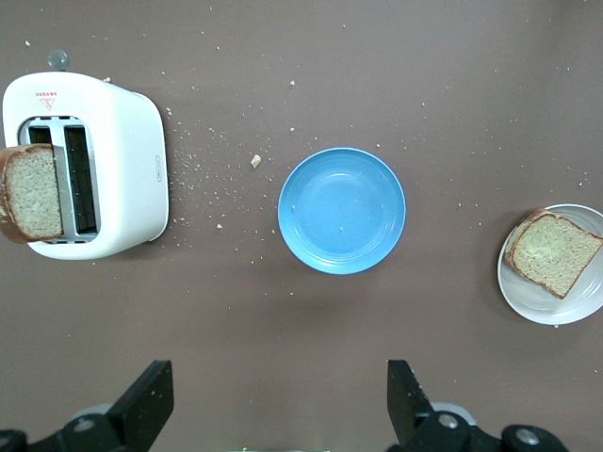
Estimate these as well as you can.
Could you tell me how far to the left or right the toaster located at (x=104, y=129) is from the fingers in centimetres?
=> For the toaster located at (x=104, y=129): 22.3 cm to the left.
Could you tell me how far to the left or right the blue plate located at (x=342, y=204) is from the fingers in centimetres?
=> For the blue plate located at (x=342, y=204): 7.0 cm to the right.
In the camera's picture, would you move the gripper up or down to point at the blue plate located at (x=342, y=204)?
=> Up, in the image.
